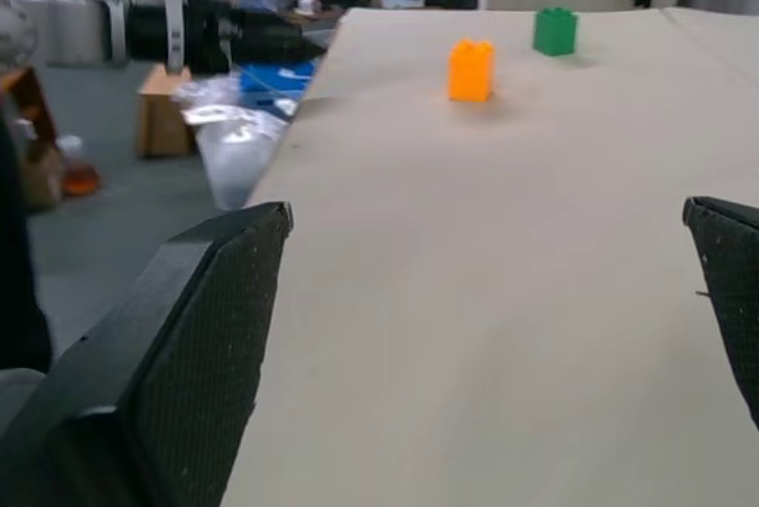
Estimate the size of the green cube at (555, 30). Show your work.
Real size ≈ 4.6 cm
Edges: (555, 8), (555, 55)
Apparent size = 55 - 8 = 47 px
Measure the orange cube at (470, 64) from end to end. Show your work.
Real size ≈ 4.5 cm
Edges: (469, 101), (472, 44)
Apparent size = √((472 - 469)² + (101 - 44)²) = 57 px
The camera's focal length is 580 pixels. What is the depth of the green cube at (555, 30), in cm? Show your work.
Depth = focal length × real size / apparent size = 580 × 4.6 / 47 = 56.8 cm
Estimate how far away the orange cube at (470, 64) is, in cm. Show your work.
Depth = focal length × real size / apparent size = 580 × 4.5 / 57 = 45.8 cm
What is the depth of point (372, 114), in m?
0.445
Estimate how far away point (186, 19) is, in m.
0.419
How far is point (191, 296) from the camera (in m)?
0.067
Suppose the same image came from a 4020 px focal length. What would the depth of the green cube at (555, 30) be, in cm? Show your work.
Depth = focal length × real size / apparent size = 4020 × 4.6 / 47 = 393.4 cm
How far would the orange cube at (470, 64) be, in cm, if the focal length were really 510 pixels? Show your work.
Depth = focal length × real size / apparent size = 510 × 4.5 / 57 = 40.3 cm
